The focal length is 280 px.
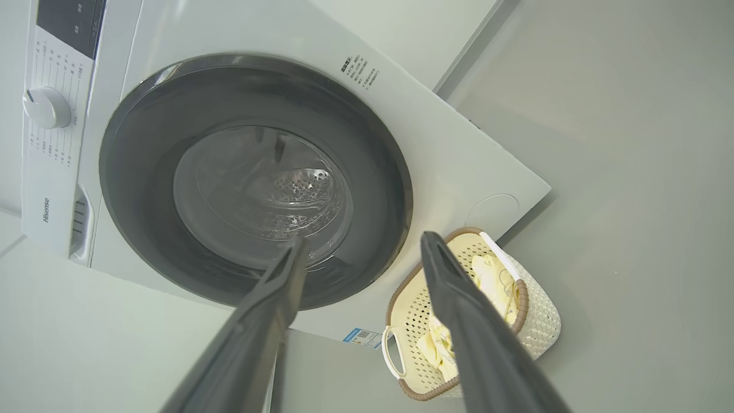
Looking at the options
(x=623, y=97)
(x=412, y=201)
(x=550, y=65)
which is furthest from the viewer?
(x=550, y=65)

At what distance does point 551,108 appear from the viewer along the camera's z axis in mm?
643

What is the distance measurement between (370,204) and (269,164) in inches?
7.28

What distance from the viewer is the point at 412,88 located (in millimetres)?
393

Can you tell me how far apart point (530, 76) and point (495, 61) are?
0.701 feet

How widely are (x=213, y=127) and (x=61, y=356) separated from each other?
123.0cm

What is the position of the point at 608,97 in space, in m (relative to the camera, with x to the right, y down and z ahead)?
(0.473, -0.211, 0.536)

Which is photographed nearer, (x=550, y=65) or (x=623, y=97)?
(x=623, y=97)

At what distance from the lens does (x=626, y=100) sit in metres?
0.501

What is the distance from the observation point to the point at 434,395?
0.422 m

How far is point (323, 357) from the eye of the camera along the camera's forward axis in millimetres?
1026

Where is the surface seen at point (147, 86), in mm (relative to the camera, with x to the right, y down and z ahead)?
(-258, -141, 329)

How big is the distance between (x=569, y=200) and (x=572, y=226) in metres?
0.055

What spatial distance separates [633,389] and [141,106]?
70.3 centimetres

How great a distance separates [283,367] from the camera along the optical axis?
1281mm

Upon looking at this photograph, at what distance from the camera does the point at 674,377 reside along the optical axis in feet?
1.024

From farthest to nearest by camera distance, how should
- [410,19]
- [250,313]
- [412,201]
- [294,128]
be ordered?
[410,19] → [412,201] → [294,128] → [250,313]

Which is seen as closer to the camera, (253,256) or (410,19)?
(253,256)

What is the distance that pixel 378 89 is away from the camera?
0.387 metres

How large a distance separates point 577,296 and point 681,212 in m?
0.181

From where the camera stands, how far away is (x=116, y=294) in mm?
1052

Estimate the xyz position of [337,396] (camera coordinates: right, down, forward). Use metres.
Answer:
(-0.084, 0.579, 0.855)

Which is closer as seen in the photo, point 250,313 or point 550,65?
point 250,313
